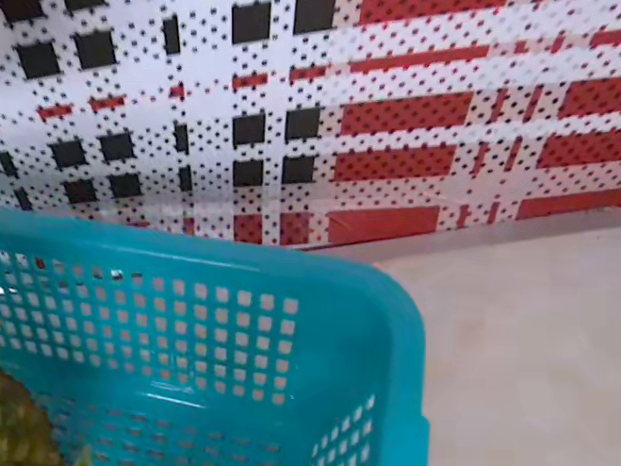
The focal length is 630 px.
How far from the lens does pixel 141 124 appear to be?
14.94 inches

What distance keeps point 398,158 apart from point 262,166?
0.263ft

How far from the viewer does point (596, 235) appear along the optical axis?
453mm

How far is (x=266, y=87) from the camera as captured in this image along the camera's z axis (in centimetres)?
38.0

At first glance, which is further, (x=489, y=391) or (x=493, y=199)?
(x=493, y=199)

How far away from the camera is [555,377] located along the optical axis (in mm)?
395

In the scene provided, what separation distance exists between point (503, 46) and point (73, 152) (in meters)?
0.236

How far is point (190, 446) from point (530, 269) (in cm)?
22.3

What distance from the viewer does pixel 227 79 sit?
36.9 centimetres

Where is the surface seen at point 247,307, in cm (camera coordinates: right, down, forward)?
(-3.1, 3.3, 31.0)

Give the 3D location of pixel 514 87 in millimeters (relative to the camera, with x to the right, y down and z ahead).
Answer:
(99, -68, 411)

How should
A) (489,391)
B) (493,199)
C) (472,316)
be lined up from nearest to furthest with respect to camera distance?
(489,391) < (472,316) < (493,199)

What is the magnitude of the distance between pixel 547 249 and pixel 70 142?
291 mm

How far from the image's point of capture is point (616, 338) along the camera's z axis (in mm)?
413

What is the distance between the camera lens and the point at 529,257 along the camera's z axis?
44.0 centimetres

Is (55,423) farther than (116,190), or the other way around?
(116,190)

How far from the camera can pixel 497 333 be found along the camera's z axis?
408mm

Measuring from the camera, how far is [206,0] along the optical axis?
12.93 inches

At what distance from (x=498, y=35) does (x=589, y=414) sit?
0.187 m

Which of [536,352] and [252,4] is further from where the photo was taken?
[536,352]

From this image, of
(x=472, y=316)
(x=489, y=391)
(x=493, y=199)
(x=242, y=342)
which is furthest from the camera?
(x=493, y=199)

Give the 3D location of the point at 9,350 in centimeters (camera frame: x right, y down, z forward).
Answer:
(-18.3, 6.5, 35.6)

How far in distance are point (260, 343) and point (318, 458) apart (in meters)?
0.063
